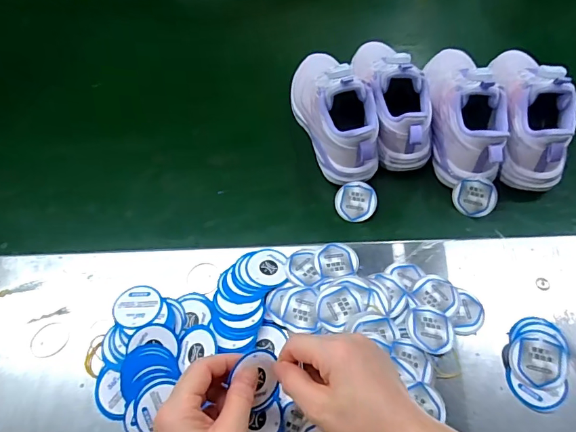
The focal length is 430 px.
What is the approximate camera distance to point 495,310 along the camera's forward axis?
0.436 metres

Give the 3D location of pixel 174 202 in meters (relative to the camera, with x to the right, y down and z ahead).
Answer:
(-0.144, -0.018, 0.547)

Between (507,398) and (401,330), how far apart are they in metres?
0.110

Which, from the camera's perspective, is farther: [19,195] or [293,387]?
[19,195]

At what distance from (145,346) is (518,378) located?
1.144ft

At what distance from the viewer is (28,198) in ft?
1.780

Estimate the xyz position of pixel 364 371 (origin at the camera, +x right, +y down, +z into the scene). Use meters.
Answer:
(0.052, 0.105, 0.290)

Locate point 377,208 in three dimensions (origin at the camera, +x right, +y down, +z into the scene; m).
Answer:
(0.108, -0.009, 0.522)

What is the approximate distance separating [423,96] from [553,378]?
0.329m

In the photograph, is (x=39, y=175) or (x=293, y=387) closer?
(x=293, y=387)

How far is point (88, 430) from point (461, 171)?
47.3cm

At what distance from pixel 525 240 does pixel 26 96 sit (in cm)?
74.7

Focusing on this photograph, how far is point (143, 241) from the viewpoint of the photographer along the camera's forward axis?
0.515m

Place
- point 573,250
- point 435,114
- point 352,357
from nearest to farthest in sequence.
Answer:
1. point 352,357
2. point 573,250
3. point 435,114

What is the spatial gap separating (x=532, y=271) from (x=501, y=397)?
0.139 m

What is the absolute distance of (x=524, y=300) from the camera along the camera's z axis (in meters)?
0.442

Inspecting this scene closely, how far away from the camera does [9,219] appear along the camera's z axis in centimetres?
53.1

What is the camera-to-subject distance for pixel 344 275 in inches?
17.77

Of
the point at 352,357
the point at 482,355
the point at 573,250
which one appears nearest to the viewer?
the point at 352,357

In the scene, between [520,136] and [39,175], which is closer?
[520,136]

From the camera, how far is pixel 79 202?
543 millimetres

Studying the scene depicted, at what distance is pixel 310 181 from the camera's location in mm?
558

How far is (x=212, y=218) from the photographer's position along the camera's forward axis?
532 mm
